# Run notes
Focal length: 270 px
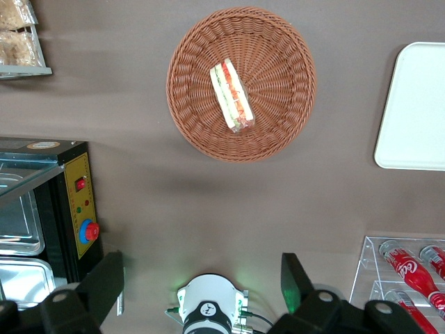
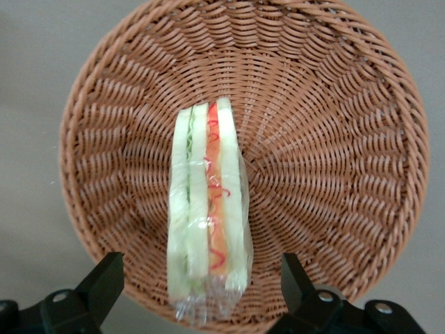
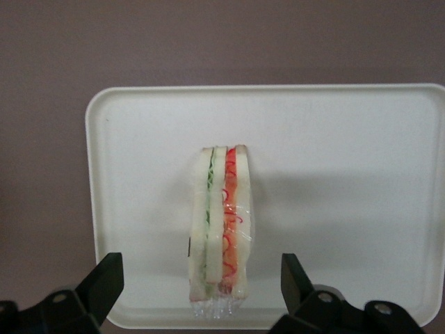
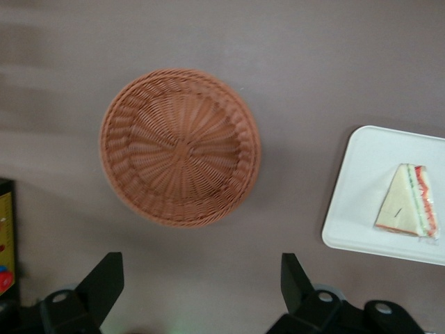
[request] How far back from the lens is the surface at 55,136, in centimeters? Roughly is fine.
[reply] 54 cm
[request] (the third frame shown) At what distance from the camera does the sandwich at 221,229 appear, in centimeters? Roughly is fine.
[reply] 21 cm
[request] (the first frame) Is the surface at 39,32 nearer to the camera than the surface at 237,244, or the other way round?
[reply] the surface at 39,32
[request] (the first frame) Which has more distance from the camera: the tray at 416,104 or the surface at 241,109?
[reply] the tray at 416,104
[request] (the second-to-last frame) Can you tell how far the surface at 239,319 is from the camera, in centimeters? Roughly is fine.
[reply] 31 cm
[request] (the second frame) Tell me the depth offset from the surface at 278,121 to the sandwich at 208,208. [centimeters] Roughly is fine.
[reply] -7 cm
